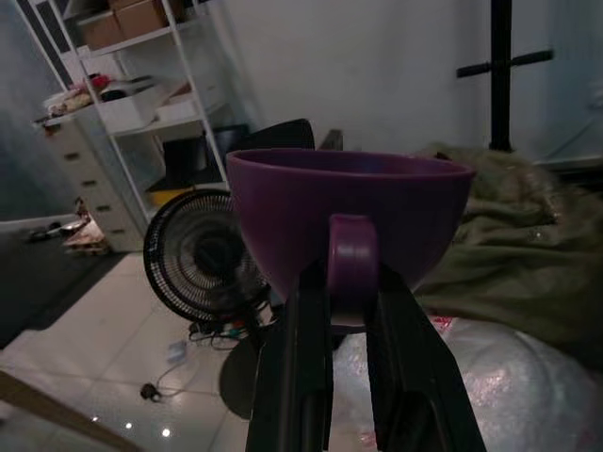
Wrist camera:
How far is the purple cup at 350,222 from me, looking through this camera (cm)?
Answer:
10 cm
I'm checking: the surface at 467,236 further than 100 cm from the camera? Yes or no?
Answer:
no
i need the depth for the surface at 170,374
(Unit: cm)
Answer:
120 cm
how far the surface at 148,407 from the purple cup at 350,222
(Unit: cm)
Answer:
126 cm
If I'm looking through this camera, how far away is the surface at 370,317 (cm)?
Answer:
9 cm
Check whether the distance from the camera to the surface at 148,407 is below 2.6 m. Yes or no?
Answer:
yes
